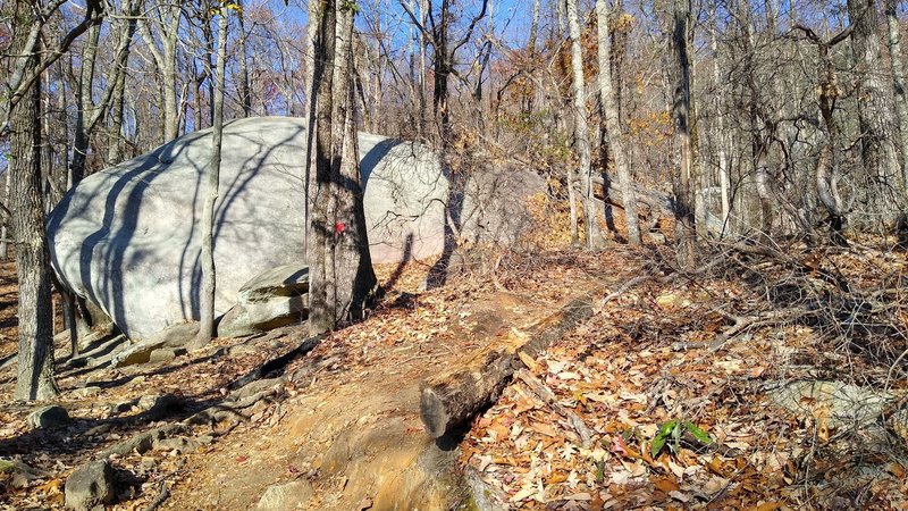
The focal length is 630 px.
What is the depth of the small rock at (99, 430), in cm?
742.6
